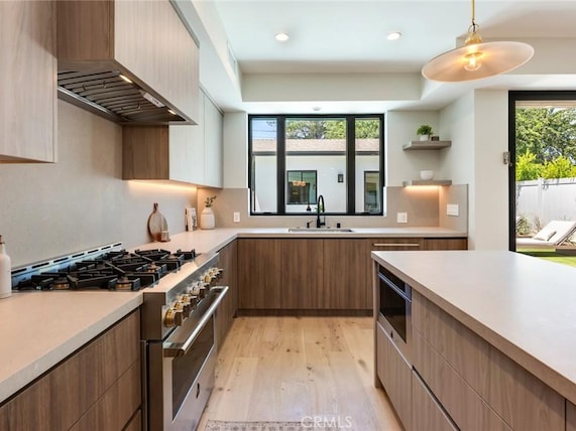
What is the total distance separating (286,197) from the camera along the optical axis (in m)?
4.25

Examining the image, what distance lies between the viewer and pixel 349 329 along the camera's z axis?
125 inches

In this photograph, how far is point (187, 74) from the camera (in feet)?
6.54

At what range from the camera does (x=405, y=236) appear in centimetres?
336

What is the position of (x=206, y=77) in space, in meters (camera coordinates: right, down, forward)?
(-0.67, -1.14, 2.81)

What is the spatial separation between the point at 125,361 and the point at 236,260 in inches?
88.8

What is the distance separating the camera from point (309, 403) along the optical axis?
6.65 feet

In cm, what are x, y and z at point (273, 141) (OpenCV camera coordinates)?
(-18, -91, 423)

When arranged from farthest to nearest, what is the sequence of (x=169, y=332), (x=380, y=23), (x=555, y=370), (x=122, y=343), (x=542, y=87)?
(x=542, y=87) > (x=380, y=23) > (x=169, y=332) > (x=122, y=343) > (x=555, y=370)

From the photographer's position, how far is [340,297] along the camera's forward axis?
135 inches

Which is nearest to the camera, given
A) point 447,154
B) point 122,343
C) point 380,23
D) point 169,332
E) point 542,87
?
point 122,343

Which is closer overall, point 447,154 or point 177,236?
point 177,236

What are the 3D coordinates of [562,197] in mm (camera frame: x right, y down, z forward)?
(2504, -161, 3179)

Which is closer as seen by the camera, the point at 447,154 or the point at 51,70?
the point at 51,70

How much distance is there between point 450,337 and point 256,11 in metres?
2.41

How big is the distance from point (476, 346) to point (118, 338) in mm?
1080

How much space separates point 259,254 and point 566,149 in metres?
2.98

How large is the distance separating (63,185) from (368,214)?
3.23m

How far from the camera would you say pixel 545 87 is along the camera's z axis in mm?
3188

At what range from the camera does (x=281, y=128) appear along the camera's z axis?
4.19 m

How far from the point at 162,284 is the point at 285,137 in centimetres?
315

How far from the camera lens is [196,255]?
205 cm

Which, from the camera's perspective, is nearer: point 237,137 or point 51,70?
point 51,70
